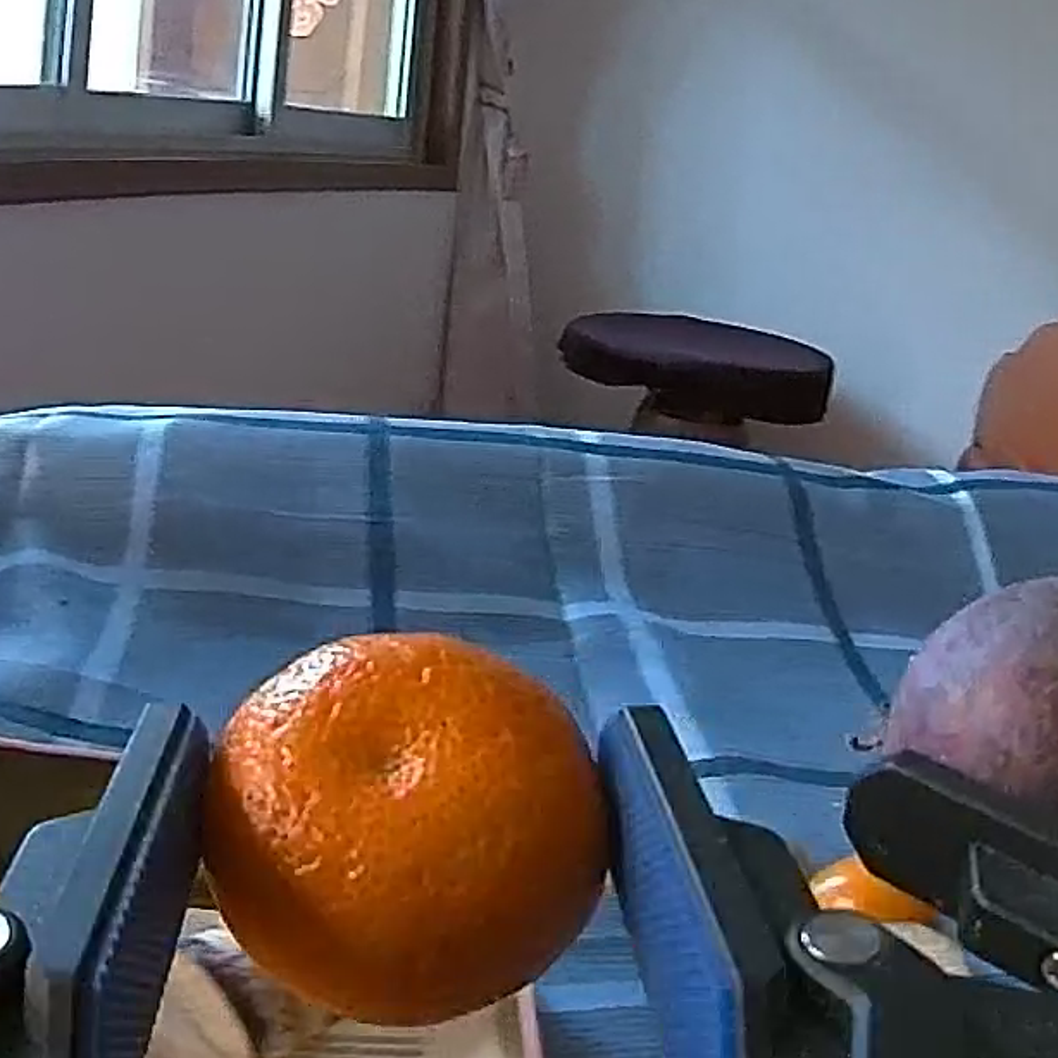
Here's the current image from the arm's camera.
Does the orange seen at <407, 805> surpass 0.021 m in width?
yes
The blue checked cloth seen at <92, 564> — depth in m? Number only.
0.423
How far away does the orange seen at <407, 805> sit from the point where this was shot in m? Number only.
0.101
